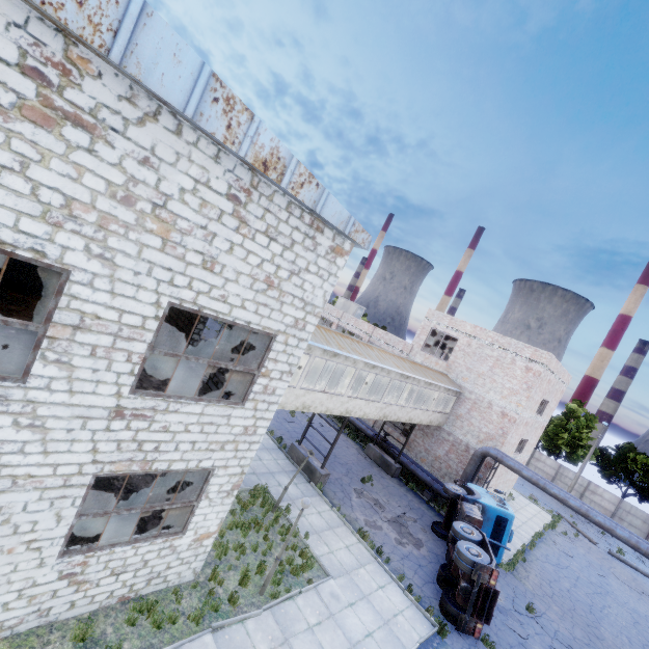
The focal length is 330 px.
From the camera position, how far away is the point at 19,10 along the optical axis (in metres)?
4.24

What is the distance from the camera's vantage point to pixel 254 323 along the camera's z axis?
8104 mm

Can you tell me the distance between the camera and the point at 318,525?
1487 centimetres

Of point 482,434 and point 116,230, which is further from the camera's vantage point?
point 482,434

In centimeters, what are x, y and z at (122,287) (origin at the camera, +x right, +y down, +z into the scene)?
(-367, -68, 604)

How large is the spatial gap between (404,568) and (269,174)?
1672 cm

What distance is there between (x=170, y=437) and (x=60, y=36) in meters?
7.29

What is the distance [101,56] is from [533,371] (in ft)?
83.5

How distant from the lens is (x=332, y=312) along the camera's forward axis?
3598 cm

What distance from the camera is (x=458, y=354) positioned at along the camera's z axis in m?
25.8

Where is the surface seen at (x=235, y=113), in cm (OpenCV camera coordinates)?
(-159, -375, 594)

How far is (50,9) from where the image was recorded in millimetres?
4201

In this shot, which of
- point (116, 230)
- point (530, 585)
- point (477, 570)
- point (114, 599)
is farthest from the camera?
point (530, 585)

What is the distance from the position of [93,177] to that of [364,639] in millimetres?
14415

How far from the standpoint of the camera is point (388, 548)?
15.6 metres

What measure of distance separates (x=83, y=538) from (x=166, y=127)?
35.3 ft

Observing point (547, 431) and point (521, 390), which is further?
point (547, 431)

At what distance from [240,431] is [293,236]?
5.37 metres

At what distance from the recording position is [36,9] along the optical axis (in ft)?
14.0

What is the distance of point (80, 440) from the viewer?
21.4 feet

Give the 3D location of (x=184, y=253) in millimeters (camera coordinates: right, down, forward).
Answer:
(-2743, -1385, 6514)

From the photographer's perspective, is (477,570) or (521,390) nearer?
(477,570)

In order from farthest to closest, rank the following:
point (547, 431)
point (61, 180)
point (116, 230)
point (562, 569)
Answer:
1. point (547, 431)
2. point (562, 569)
3. point (116, 230)
4. point (61, 180)
